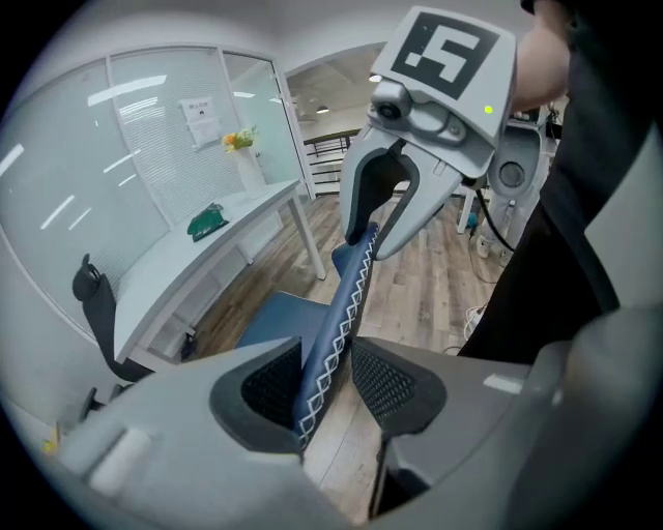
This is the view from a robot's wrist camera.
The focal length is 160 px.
> Need to know the nearer one: the surface at x=248, y=307 or the surface at x=233, y=281.
the surface at x=248, y=307
> Any backrest in view?
yes
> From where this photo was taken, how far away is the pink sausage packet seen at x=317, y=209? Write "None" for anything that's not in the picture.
None
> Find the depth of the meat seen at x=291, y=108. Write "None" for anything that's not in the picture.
None
